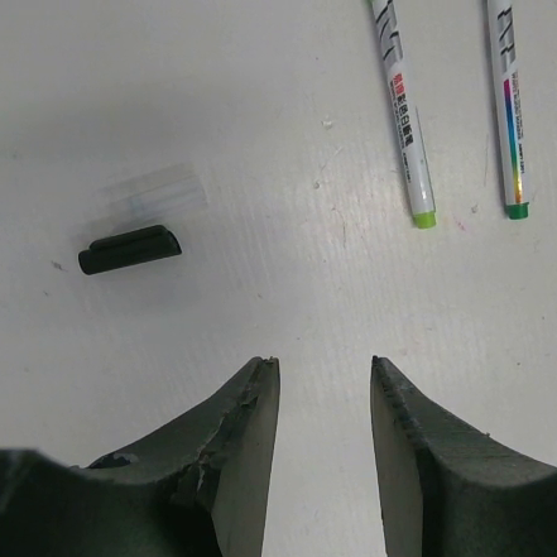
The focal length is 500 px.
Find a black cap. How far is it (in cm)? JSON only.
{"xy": [130, 248], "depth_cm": 21.1}
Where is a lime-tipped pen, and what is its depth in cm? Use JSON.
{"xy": [401, 114], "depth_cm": 21.9}
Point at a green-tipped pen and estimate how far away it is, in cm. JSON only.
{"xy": [508, 114], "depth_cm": 22.4}
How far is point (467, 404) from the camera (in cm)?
26.4
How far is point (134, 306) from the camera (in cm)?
22.6
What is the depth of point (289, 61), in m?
0.213
